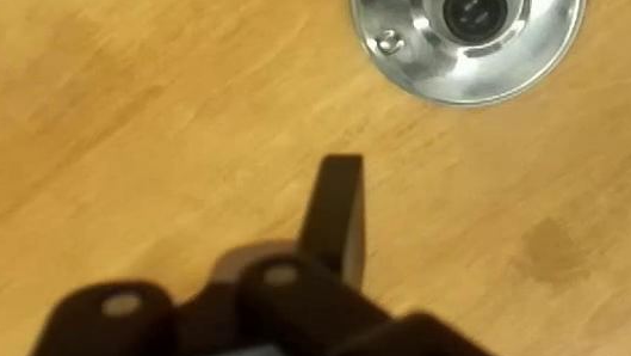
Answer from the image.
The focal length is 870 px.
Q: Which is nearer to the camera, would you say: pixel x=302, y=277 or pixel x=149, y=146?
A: pixel x=302, y=277
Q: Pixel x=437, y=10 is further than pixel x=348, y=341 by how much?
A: 9.2 inches
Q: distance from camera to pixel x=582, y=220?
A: 15.5 inches
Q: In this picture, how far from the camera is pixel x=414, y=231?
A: 15.7 inches
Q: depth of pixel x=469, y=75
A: 13.9 inches
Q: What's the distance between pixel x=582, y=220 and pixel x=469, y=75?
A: 3.7 inches
